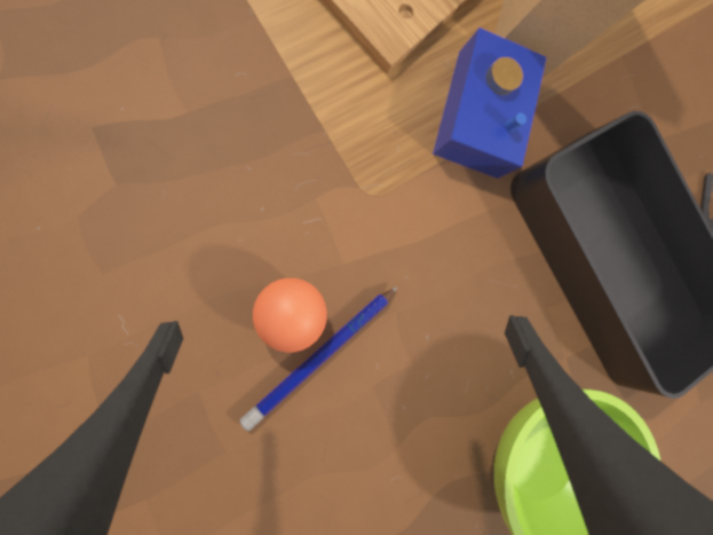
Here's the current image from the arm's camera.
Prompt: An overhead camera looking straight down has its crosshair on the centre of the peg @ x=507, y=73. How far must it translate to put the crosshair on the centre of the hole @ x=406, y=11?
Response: about 6.9 cm

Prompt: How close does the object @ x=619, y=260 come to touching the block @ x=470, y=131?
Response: about 1.0 cm

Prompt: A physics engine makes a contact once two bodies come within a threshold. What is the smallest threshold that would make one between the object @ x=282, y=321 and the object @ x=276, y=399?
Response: about 1.1 cm

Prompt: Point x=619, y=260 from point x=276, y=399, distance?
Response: about 23.7 cm

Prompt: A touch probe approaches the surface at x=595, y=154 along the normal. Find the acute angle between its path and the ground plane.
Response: about 90°

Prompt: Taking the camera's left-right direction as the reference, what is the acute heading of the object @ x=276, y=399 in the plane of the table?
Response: about 41°

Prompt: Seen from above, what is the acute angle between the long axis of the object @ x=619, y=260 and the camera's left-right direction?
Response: about 60°

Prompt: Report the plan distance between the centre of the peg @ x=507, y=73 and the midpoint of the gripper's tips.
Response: about 17.5 cm

